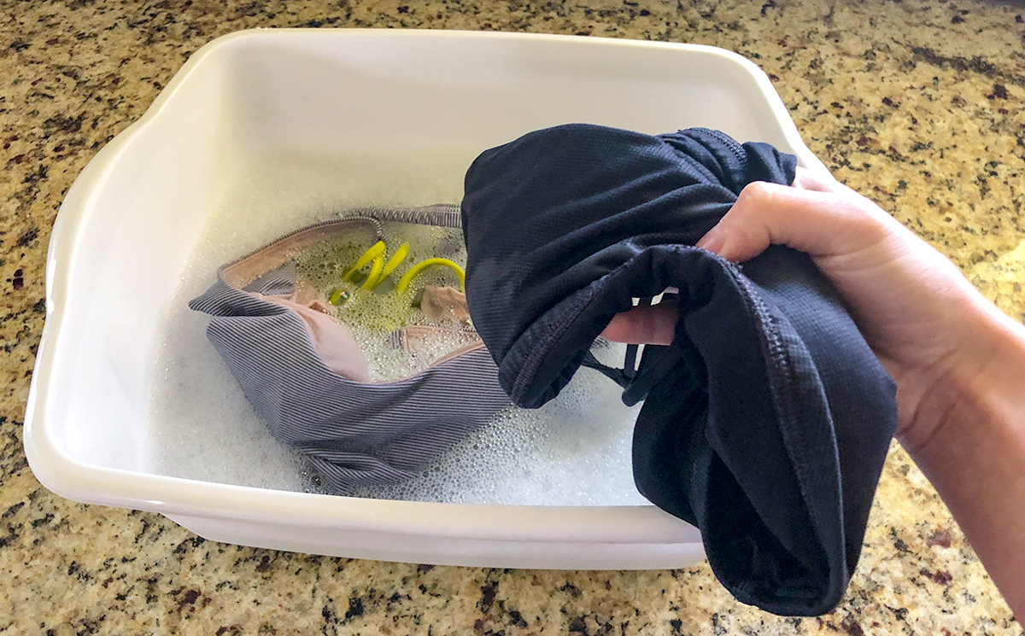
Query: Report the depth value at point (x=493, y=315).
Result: around 29.0 cm
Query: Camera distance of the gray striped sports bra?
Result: around 38.5 cm
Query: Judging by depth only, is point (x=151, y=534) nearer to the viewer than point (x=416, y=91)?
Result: yes
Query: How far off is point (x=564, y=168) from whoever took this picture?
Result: around 31.0 cm
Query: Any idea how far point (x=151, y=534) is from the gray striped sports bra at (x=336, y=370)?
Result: around 9.9 cm
